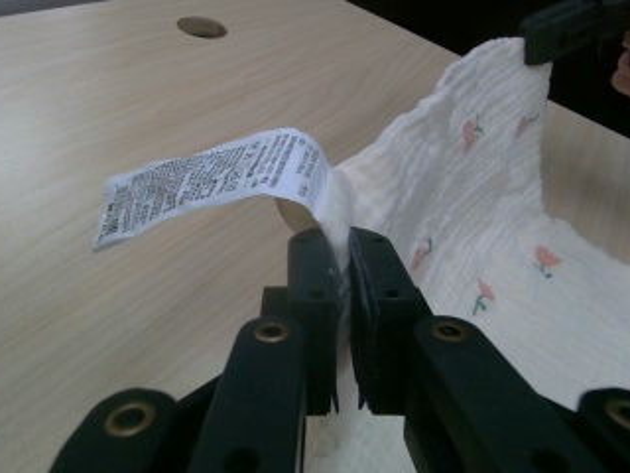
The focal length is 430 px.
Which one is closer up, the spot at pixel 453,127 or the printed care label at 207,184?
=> the printed care label at 207,184
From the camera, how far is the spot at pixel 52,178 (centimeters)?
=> about 23.9 centimeters
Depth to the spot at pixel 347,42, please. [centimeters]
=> about 48.2 centimeters
